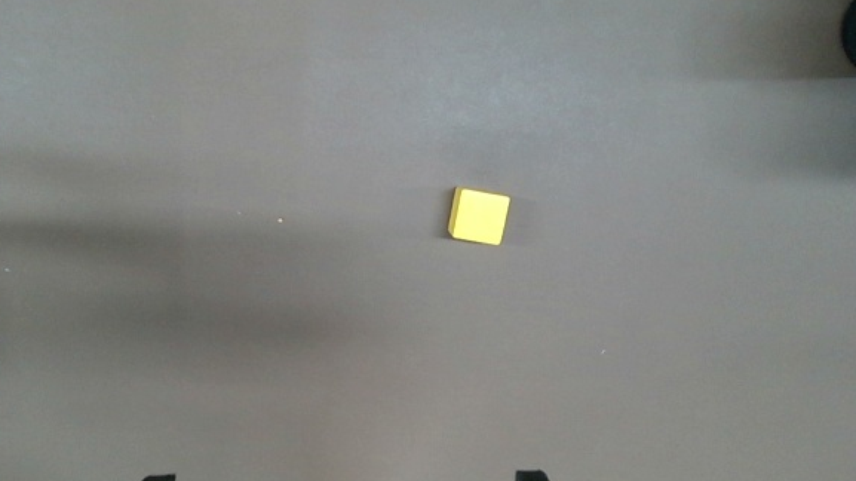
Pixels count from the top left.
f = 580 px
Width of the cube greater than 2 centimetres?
Yes.
